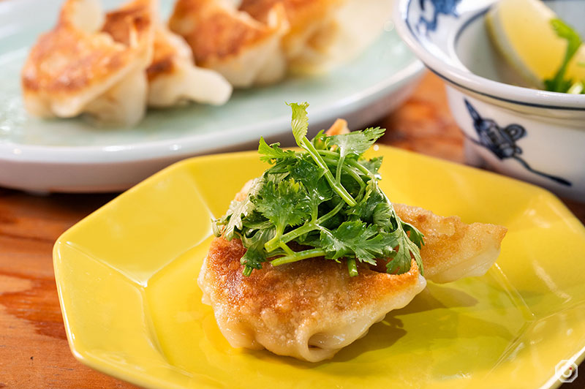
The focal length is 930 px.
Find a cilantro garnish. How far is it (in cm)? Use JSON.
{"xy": [320, 206], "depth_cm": 30.6}
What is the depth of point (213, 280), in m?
0.305
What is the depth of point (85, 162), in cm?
39.1
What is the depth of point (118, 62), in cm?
43.8
